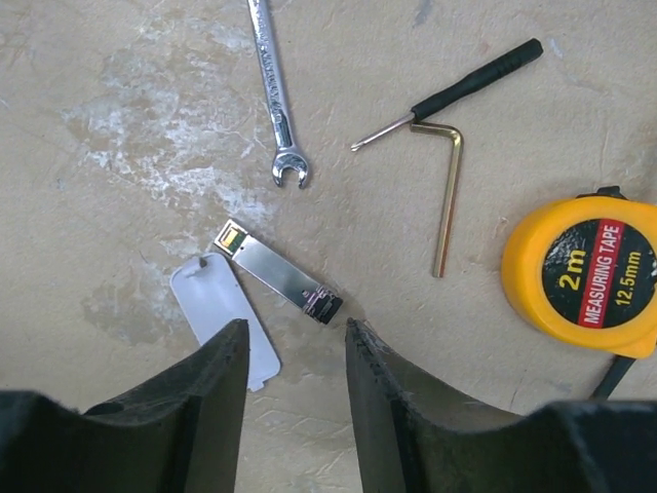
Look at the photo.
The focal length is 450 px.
> The small black-handled screwdriver at pixel (459, 87) is how far from the camera?
0.177 meters.
> Give me the depth of the spanner at pixel (277, 92).
0.183 meters.
> What's the 3D distance the yellow tape measure at pixel (592, 272) to the silver module at pixel (279, 272)?
0.116 meters.
> Find the distance between the silver module at pixel (279, 272) and the camera.
0.181 meters.
> Tell me the distance between the camera and the yellow tape measure at pixel (592, 272).
0.166 meters.
> If you stretched a string from the spanner at pixel (277, 92) straight to the spot at pixel (360, 31), how long would it be?
0.042 meters.
